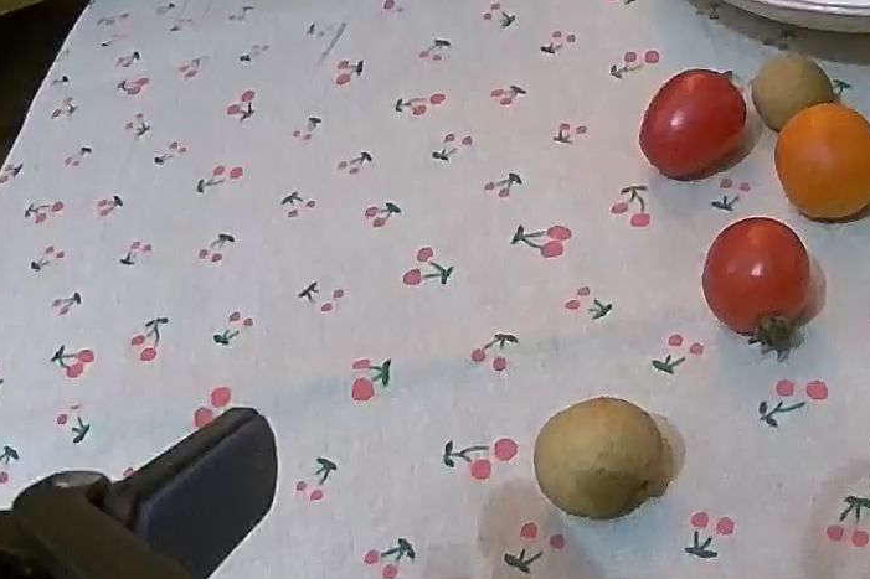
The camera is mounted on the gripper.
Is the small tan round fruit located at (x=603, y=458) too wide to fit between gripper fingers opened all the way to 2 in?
no
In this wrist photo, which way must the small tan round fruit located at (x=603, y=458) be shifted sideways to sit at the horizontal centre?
left
